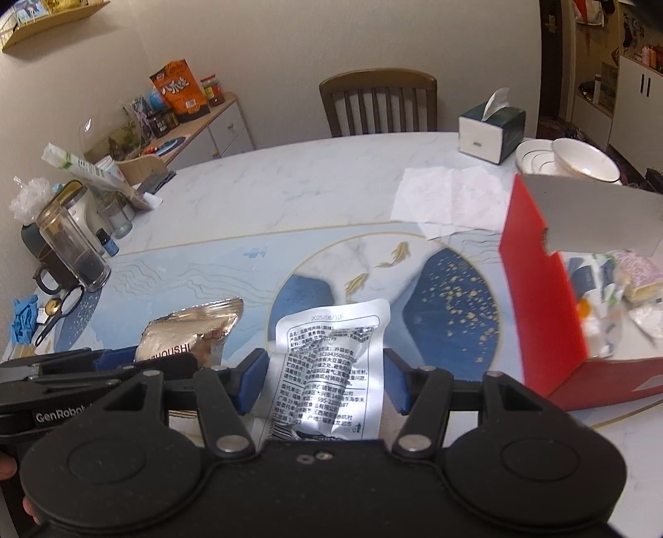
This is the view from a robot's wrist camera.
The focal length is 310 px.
More than 70 mm between the camera and the silver printed packet at 332,364? Write 1 for yes and 0 for no. -> 1
Estimate depth: the gold foil packet at 193,331. -> 195 mm.
Verify: the surface at 376,265 has smaller depth from the camera than the table at 257,199. Write 1 for yes and 0 for no. -> 1
Check the photo: how much farther is the surface at 282,203 than the surface at 476,352? -> 222 mm.
Quick one: the red box at 539,306 or the surface at 129,139, which is farther out from the camera? -> The surface at 129,139.
the depth at the surface at 383,24? -> 815 mm.
Would you say the surface at 432,399 sits under 100 mm away from the camera? Write 1 for yes and 0 for no. -> 1
What's the distance to the surface at 279,166 from the camera position? -> 576 mm.
